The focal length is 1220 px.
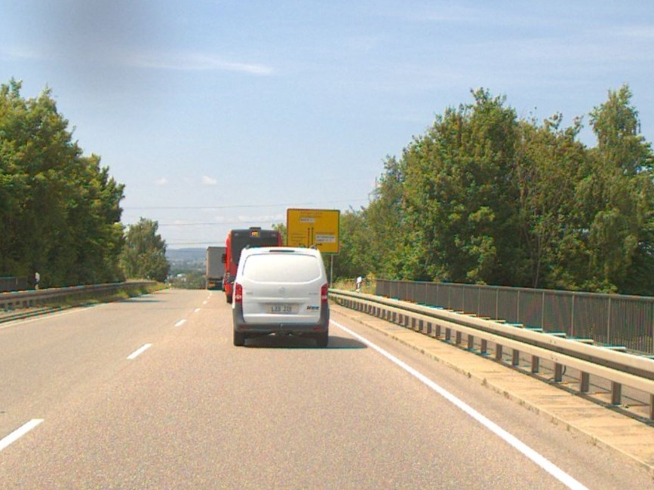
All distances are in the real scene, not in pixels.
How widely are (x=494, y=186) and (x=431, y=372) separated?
1549 inches

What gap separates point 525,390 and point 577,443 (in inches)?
156

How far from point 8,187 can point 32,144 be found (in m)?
9.94

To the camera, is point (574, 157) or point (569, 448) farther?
point (574, 157)

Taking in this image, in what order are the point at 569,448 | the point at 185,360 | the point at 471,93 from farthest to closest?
the point at 471,93, the point at 185,360, the point at 569,448

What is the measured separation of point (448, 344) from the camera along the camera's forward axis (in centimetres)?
2339

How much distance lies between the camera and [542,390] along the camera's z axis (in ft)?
47.6

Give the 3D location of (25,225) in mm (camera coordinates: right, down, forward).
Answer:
(-14140, -850, 57015)

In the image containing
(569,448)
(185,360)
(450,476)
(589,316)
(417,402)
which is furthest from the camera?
(589,316)

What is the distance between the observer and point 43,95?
5928 centimetres

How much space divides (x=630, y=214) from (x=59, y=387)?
137ft

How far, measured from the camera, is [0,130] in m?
56.3

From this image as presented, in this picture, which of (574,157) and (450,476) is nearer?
(450,476)

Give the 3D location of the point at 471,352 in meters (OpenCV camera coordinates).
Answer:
(2.51, 1.78, 21.05)

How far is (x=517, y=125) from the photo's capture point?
57.0m

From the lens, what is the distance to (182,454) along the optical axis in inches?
390

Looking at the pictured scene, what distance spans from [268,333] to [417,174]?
31655 mm

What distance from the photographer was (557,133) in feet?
187

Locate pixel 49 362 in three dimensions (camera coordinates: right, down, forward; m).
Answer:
(-4.45, 1.80, 19.50)

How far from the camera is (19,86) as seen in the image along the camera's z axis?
5879cm

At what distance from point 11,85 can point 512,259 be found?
83.0 ft

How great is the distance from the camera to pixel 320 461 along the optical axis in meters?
9.51
